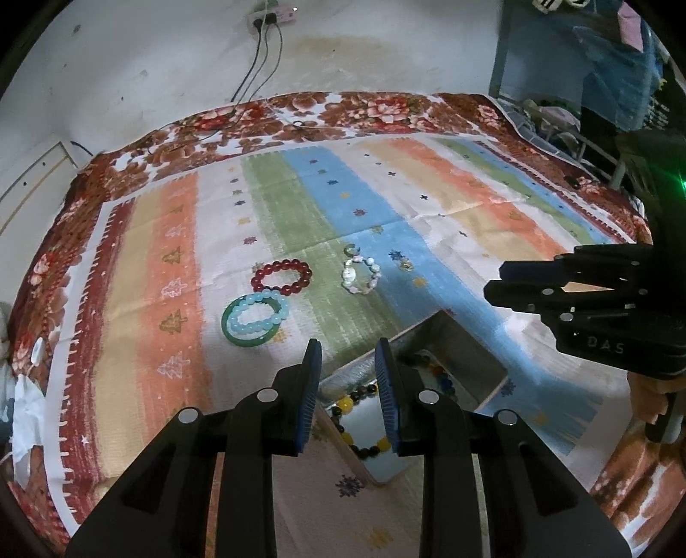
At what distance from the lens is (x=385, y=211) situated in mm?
449

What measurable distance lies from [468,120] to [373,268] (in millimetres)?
1075

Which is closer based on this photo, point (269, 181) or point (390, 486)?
point (390, 486)

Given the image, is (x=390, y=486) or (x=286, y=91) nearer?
(x=390, y=486)

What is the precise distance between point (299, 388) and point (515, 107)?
5.538 feet

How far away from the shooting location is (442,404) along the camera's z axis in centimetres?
7.3

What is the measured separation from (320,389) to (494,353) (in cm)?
20.5

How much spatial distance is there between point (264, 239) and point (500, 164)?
784mm

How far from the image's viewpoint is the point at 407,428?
0.222 feet

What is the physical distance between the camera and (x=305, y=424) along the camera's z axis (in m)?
0.074

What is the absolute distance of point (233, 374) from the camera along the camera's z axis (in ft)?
0.797

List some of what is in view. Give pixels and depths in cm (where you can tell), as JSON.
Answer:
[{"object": "socket", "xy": [283, 15]}, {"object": "yellow-and-dark bead bracelet", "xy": [356, 411]}, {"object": "green bangle", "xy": [253, 321]}, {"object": "striped cloth", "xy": [428, 214], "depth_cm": 45.3}]

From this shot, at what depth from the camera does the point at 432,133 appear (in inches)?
32.51

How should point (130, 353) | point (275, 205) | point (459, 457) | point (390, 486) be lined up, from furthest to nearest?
point (275, 205) > point (130, 353) > point (390, 486) > point (459, 457)

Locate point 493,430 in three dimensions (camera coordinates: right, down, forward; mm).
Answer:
(43, 44, 60)

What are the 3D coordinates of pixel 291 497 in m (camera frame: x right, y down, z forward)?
(-0.048, 0.181, 0.165)

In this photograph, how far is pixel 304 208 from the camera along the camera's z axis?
0.450m

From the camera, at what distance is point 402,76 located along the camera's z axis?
921mm
